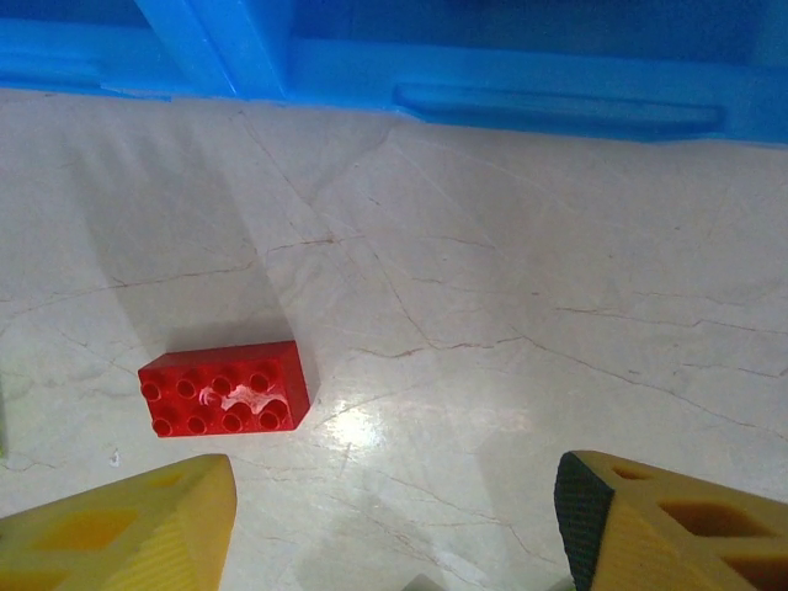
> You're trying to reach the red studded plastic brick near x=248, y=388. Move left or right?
left
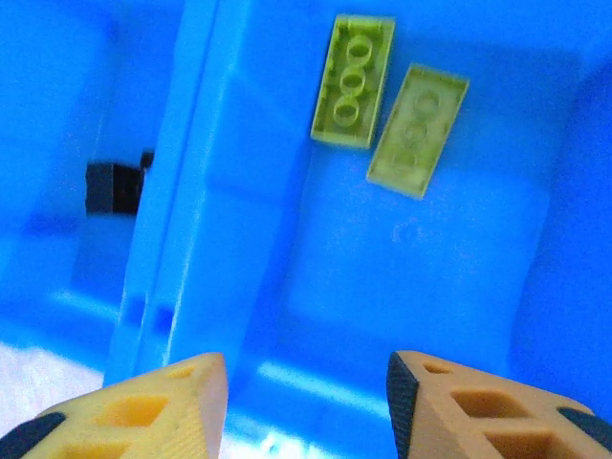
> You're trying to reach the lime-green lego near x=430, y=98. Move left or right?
right
